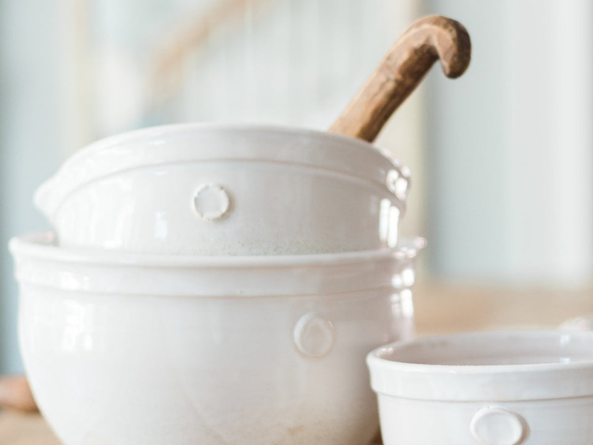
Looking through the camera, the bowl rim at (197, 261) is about 80.1 cm away.
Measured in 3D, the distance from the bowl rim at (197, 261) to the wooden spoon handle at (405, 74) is 18.6 cm.
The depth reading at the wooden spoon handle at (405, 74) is 87.2 cm.
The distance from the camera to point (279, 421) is 83.7 cm.
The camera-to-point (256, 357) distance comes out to 82.1 cm.
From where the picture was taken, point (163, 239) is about 82.4 cm away.
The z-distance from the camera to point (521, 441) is 76.0 cm.
